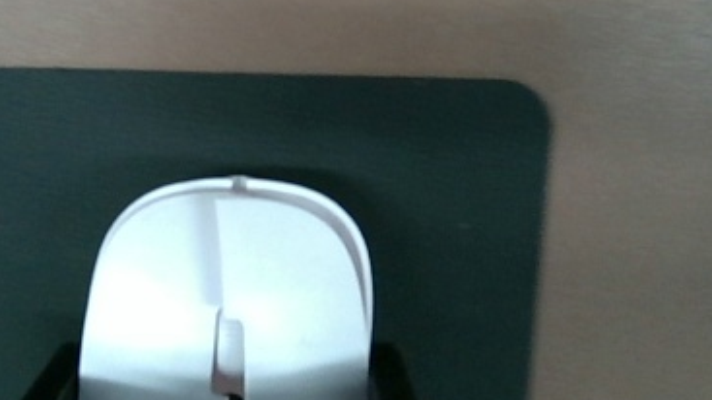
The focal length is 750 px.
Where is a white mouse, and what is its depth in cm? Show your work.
Location: (226, 329)
Edge pixels: (79, 377), (366, 380)
Size in the image = sqrt((366 - 79)^2 + (380 - 377)^2) = 287 px
True size ≈ 5.3 cm
Depth = focal length * true size / size in the image = 750 * 5.3 / 287 = 13.9 cm
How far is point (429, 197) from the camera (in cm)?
16.9
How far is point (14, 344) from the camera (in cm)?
17.4
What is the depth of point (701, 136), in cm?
16.7
